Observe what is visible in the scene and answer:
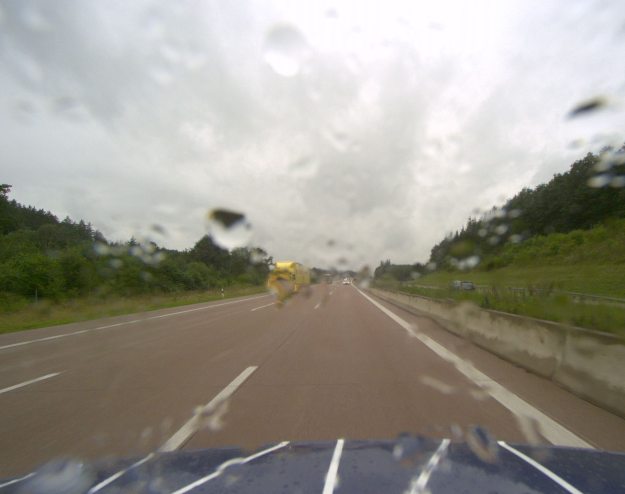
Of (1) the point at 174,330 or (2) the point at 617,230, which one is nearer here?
(1) the point at 174,330

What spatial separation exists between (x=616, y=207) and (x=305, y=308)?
69363 mm

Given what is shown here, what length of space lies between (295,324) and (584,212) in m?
76.4

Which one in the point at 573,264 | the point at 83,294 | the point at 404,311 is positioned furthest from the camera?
the point at 573,264

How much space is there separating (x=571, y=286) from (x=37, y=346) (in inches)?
1796

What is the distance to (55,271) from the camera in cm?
3167

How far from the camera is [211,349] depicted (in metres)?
8.06

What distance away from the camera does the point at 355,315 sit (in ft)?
46.3

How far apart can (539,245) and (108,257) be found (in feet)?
258

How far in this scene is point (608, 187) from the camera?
5425cm

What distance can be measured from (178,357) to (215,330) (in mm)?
3830

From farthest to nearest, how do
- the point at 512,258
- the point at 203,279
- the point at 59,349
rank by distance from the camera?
the point at 512,258, the point at 203,279, the point at 59,349

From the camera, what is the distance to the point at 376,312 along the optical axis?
1502cm

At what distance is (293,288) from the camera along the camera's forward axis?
3684 centimetres

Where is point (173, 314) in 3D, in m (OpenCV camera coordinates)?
(-7.63, 3.84, 18.00)

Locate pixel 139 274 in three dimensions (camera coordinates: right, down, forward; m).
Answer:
(-20.59, 3.62, 39.75)

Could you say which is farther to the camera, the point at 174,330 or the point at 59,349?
the point at 174,330

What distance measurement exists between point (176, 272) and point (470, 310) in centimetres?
4800

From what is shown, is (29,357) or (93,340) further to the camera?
(93,340)

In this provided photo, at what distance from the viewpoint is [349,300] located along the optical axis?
24.2 meters

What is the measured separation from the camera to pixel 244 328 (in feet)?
37.6

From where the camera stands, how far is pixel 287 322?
12614 mm

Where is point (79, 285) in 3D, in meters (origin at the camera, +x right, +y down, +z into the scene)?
(-23.43, 4.16, 34.08)
